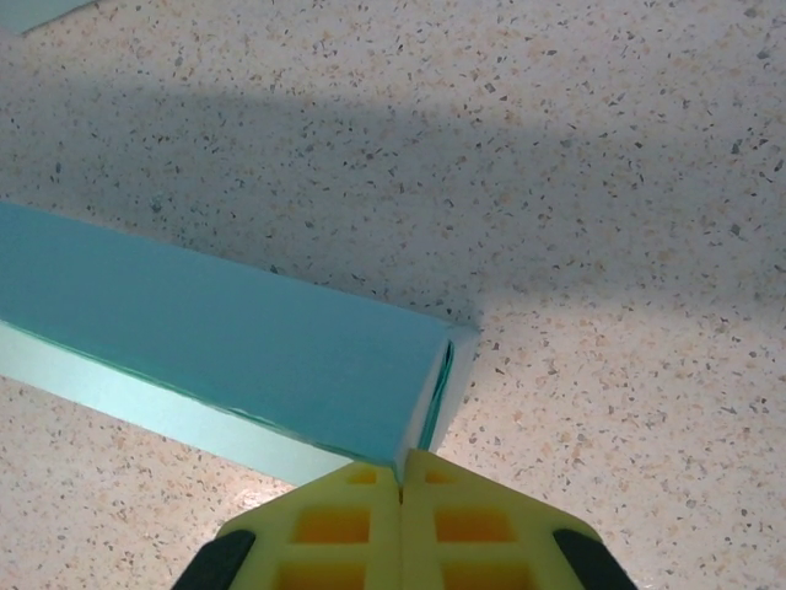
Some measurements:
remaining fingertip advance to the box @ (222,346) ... 0.3in.
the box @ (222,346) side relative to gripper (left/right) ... Left.
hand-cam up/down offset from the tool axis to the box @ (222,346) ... 1.0in up.
